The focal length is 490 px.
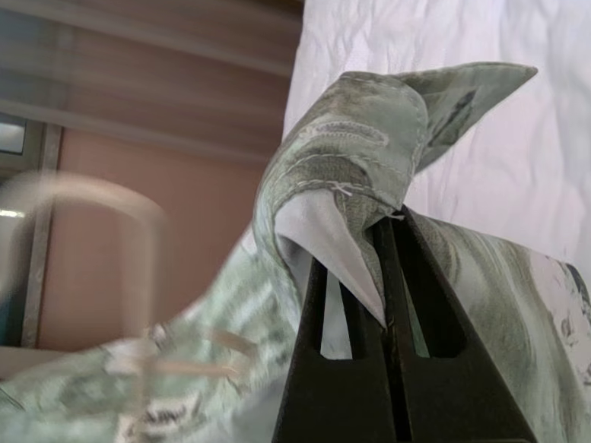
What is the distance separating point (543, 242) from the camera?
0.325 metres

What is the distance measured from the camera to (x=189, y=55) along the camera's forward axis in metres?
1.593

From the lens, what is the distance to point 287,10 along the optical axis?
5.357 ft

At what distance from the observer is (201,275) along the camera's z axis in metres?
1.708

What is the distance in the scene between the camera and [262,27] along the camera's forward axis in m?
1.632

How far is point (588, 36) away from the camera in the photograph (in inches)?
12.58

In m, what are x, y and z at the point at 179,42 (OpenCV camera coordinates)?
(-0.362, -0.564, 1.575)

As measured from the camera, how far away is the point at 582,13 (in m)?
0.329

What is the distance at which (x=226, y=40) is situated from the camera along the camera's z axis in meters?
1.615

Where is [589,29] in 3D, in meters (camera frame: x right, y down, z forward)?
(0.200, -0.131, 0.319)

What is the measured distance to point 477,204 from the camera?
38.9 centimetres

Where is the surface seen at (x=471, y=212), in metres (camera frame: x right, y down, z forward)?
(0.144, -0.007, 0.392)
